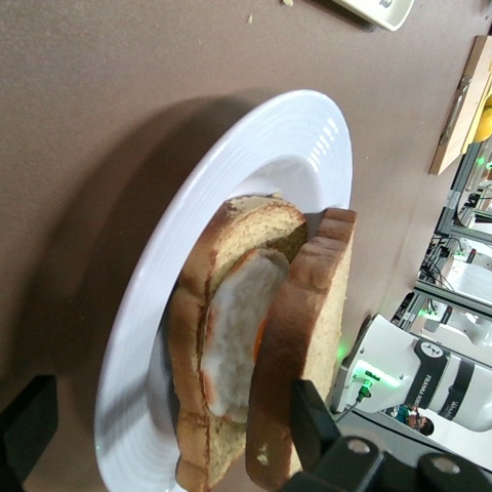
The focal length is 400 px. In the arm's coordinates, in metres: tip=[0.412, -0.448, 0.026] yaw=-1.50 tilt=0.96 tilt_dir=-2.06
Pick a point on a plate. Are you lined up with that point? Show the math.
Plate: pixel (289, 149)
Where the gripper would land if lowered straight down: (116, 359)
Gap right in the image ≈ 0.087 m
Gap up in the image ≈ 0.083 m
Image right, in the arm's axes = (cos(yaw), sin(yaw)) = (cos(-1.50), sin(-1.50)) = (0.071, -0.997)
Image up, in the arm's axes = (-sin(yaw), cos(yaw)) = (0.997, 0.071)
Move = gap right × image right + gap up × image up = 0.087 × (0.071, -0.997) + 0.083 × (0.997, 0.071) = (0.089, -0.081) m
New position = tip + move = (0.412, -0.448) + (0.089, -0.081) = (0.501, -0.529) m
Length of the move = √(0.089² + (-0.081)²) = 0.120 m
Lined up (within 0.02 m)? 0.120 ≥ 0.02, so no
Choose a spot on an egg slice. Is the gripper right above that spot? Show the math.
Egg slice: pixel (241, 301)
Where the gripper would land if lowered straight down: (116, 359)
Gap right in the image ≈ 0.049 m
Gap up in the image ≈ 0.022 m
Image right, in the arm's axes = (cos(yaw), sin(yaw)) = (cos(-1.50), sin(-1.50)) = (0.071, -0.997)
Image up, in the arm's axes = (-sin(yaw), cos(yaw)) = (0.997, 0.071)
Move = gap right × image right + gap up × image up = 0.049 × (0.071, -0.997) + 0.022 × (0.997, 0.071) = (0.025, -0.047) m
New position = tip + move = (0.412, -0.448) + (0.025, -0.047) = (0.437, -0.495) m
Length of the move = √(0.025² + (-0.047)²) = 0.053 m
Lined up (within 0.02 m)? 0.053 ≥ 0.02, so no
